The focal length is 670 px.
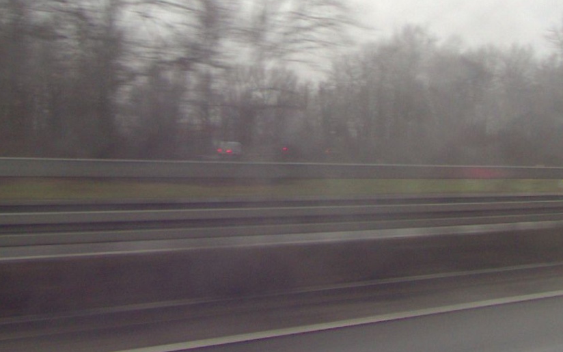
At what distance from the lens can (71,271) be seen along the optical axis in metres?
6.07

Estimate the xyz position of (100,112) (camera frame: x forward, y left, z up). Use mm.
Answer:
(32586, 8938, 3009)

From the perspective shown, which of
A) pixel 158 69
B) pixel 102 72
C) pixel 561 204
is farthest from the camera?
pixel 102 72

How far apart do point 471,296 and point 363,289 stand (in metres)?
1.14

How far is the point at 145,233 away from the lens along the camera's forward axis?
7.12 metres

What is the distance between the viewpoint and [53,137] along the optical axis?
6.57 m

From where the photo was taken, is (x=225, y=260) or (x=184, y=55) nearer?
(x=225, y=260)

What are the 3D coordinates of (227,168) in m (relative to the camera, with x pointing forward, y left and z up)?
(7.84, 0.64, 0.09)

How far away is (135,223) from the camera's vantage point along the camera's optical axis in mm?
7046

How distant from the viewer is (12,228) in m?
6.30

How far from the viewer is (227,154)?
784 cm

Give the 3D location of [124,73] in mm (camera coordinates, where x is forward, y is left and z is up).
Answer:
(32727, 7810, 4855)

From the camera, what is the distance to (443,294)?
7741mm

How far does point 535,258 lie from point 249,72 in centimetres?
2797

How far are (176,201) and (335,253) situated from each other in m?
2.10

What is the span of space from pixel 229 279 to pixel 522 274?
432cm

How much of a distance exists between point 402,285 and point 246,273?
2.08 m

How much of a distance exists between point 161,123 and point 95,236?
38561 mm

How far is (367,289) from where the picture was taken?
7.57 meters

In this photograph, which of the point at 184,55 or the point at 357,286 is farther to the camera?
the point at 184,55

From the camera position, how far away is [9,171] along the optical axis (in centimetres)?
631

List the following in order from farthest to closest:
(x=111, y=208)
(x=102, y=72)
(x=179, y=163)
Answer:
1. (x=102, y=72)
2. (x=179, y=163)
3. (x=111, y=208)

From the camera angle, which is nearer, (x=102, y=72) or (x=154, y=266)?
(x=154, y=266)
